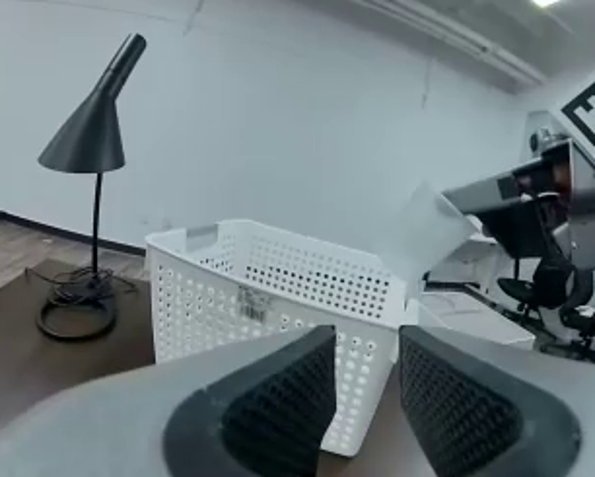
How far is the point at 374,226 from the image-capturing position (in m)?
2.98

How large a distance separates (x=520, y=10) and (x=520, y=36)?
17.33 inches

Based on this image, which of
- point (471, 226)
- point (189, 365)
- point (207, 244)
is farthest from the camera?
point (207, 244)

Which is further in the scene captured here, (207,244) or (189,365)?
(207,244)

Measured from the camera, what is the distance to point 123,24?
2216mm

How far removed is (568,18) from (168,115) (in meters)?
4.44

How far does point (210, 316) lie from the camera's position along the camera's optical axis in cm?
36.6

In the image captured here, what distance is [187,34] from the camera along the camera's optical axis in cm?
232.1

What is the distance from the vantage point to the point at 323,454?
35.1 centimetres

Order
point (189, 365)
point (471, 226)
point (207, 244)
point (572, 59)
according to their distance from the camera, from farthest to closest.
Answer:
point (572, 59) → point (207, 244) → point (471, 226) → point (189, 365)

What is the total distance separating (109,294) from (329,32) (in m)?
2.91

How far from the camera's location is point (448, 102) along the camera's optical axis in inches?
107.68

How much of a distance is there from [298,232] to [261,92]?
1.38 metres

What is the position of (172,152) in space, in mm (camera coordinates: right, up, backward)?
(-1157, 735, -2584)

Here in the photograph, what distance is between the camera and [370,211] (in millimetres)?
2933

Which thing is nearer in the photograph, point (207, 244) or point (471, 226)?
point (471, 226)

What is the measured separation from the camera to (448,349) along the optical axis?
0.293 feet

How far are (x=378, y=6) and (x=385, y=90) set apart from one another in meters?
0.85

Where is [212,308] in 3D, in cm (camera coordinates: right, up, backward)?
(-10.1, -8.4, -35.8)

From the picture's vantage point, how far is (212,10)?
228.8 centimetres

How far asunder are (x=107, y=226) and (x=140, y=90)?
1.28 m

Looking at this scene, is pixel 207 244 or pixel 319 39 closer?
pixel 207 244

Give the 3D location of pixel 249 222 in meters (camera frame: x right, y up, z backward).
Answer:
(-0.096, 0.030, -0.600)
